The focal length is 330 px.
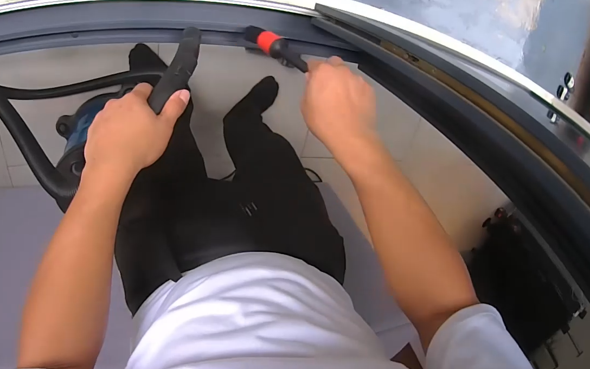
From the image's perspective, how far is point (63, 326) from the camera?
22.8cm

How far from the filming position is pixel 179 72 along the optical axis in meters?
0.378

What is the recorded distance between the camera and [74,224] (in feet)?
0.838

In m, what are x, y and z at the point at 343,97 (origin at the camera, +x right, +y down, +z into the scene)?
(0.054, -0.094, 0.353)

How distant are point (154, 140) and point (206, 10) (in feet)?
0.980

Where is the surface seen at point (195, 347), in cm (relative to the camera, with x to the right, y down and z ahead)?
(-7.9, 13.6, 24.5)

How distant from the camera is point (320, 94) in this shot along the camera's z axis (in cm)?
35.5

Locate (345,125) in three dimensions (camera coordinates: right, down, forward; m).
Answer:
(0.054, -0.063, 0.351)

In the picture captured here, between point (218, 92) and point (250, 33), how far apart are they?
0.701 m

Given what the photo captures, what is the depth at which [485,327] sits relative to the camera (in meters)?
0.253

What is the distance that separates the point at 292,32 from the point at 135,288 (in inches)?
19.09

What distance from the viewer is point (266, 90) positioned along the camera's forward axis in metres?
1.129

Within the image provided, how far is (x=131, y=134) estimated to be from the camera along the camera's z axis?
0.305 metres

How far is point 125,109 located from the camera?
31.3 cm

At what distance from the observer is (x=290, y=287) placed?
30.9cm
